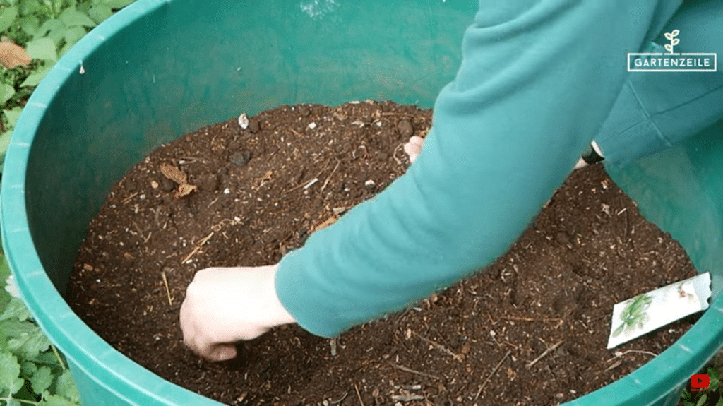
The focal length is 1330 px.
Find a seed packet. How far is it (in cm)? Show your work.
Pixel: (658, 308)
Edges: (610, 331), (710, 284)
Apparent size = √((710 − 610)² + (331 − 284)²) = 110 px
Real size ≈ 12.0 cm
Distance = focal length × real size ÷ apparent size = 1330 × 12.0 ÷ 110 = 145.1 cm
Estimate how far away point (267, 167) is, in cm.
166.5
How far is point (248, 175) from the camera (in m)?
1.658
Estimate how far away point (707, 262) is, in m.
1.510
